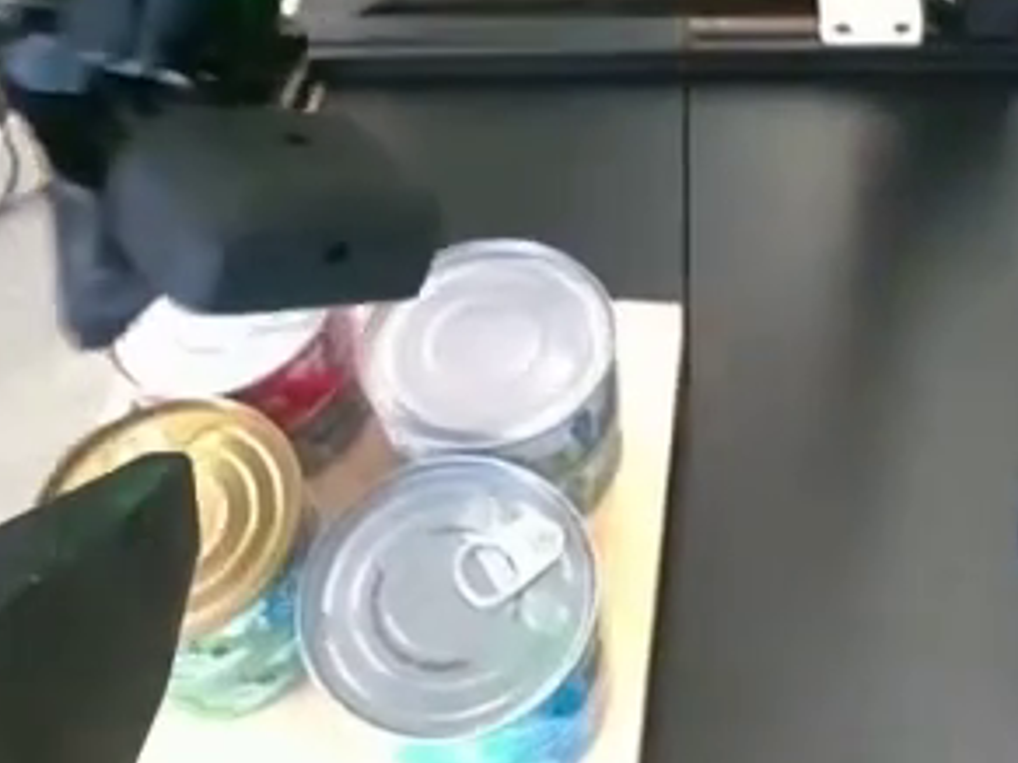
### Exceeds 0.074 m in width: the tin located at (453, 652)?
yes

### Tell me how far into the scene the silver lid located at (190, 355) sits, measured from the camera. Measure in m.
0.387 m

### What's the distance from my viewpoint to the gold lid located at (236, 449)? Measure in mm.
354 mm

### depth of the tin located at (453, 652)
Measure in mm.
305 mm

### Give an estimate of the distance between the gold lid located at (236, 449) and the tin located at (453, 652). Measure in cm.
9.9 cm

